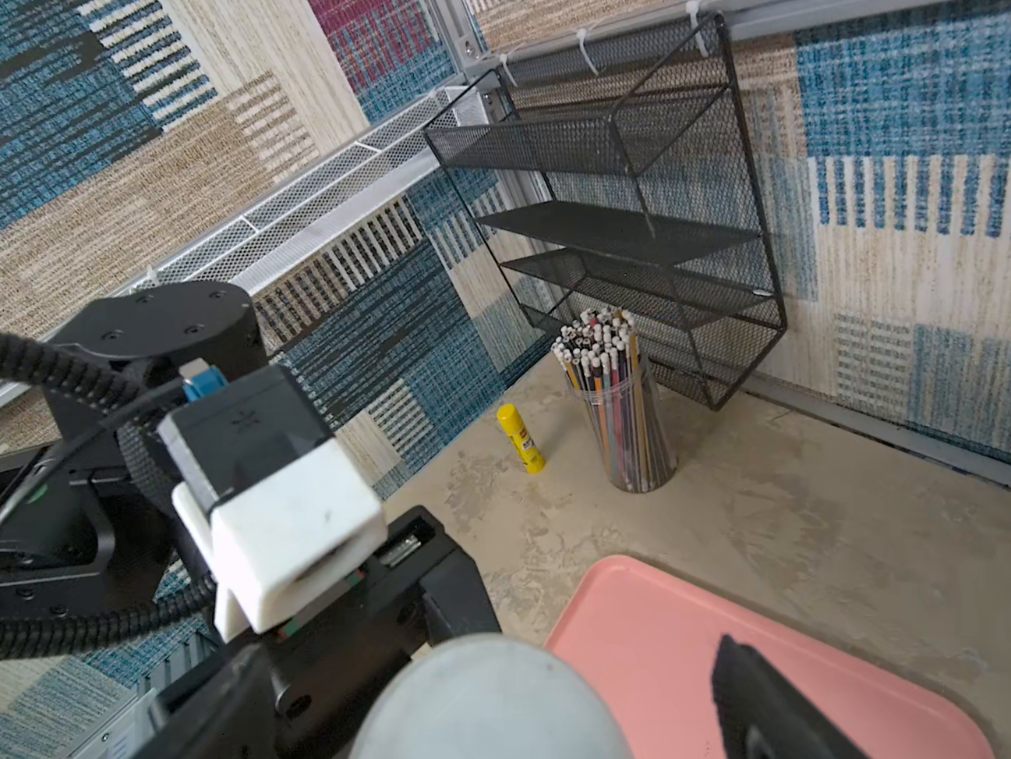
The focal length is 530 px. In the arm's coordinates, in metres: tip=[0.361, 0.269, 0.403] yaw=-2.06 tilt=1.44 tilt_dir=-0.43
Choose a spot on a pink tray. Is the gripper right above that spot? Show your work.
Pink tray: at (638, 630)
Where the gripper would land: (529, 723)
Error right in the picture ≈ -0.023 m, after correcting for the viewing angle (in raw pixels, the point is right of the landing spot)
Error up in the picture ≈ 0.228 m
Picture right, in the arm's axes = (cos(yaw), sin(yaw)) = (cos(-2.06), sin(-2.06)) = (-0.470, -0.883)
Picture up, in the arm's axes = (-sin(yaw), cos(yaw)) = (0.883, -0.470)
Move = error right * picture right + error up * picture up = -0.023 * (-0.470, -0.883) + 0.228 * (0.883, -0.470) = (0.212, -0.087) m
New position = tip + move = (0.361, 0.269) + (0.212, -0.087) = (0.573, 0.182) m
Length of the move = sqrt(0.212^2 + (-0.087)^2) = 0.229 m
Lined up (within 0.02 m)? 0.229 >= 0.02, so no
